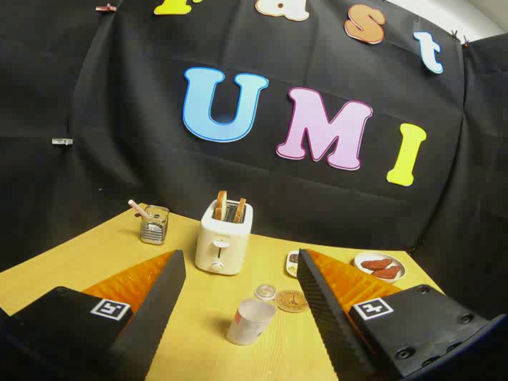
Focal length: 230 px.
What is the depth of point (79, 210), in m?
0.870
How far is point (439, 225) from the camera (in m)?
0.833
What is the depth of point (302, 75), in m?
0.824
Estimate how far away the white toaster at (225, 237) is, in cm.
52.0
